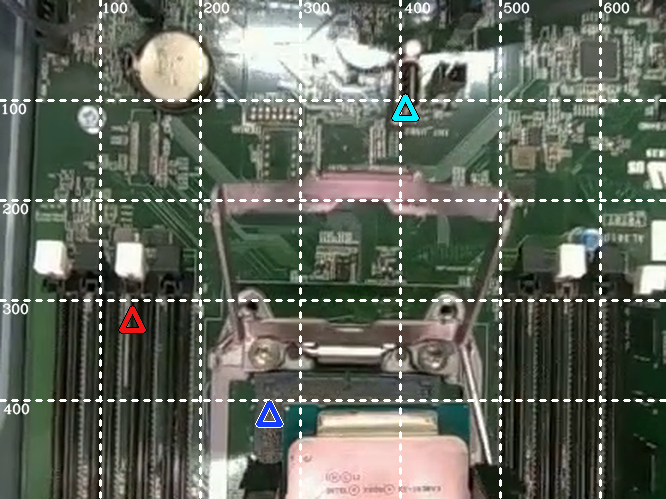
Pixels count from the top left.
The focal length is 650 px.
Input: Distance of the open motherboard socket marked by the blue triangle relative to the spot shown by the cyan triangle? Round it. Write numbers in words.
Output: nine centimetres
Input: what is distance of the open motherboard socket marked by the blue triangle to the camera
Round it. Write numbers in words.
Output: eighteen centimetres
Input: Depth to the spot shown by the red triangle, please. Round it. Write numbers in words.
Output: eighteen centimetres
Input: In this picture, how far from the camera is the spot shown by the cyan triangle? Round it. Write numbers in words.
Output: seventeen centimetres
